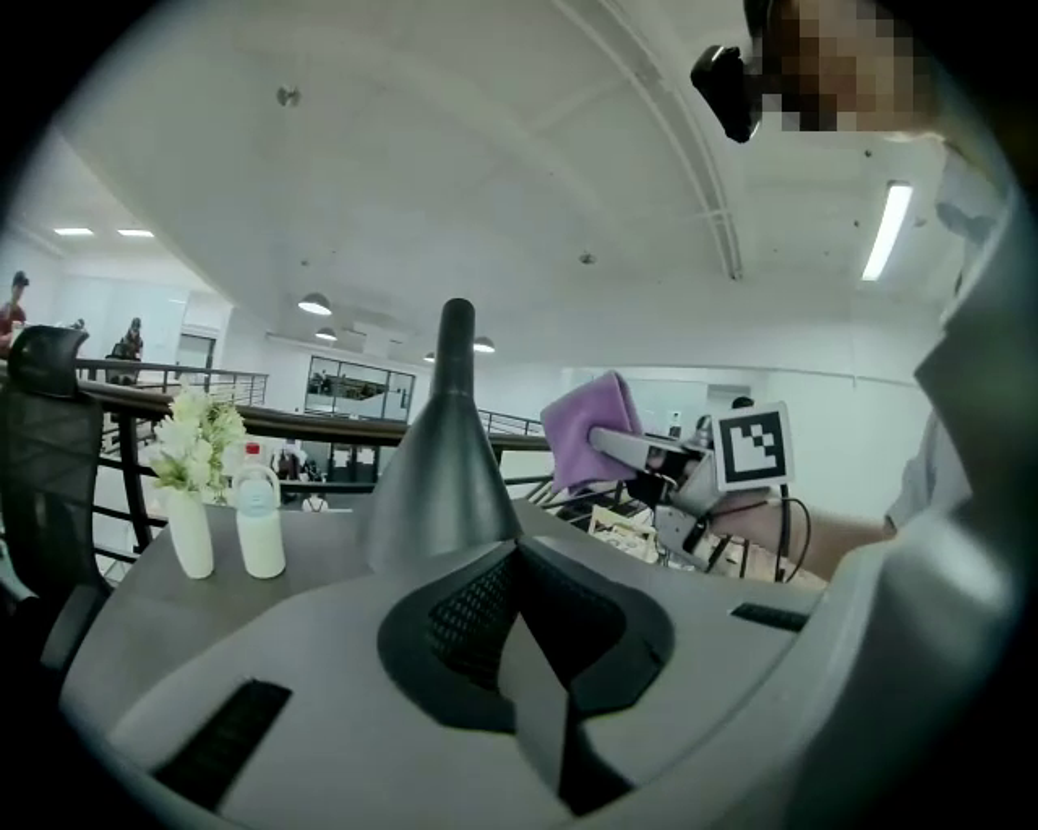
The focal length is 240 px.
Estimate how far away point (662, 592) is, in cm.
5.5
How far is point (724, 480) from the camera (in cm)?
15.2
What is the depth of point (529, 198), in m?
2.177
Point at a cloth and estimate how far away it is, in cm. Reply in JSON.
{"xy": [604, 402], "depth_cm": 26.5}
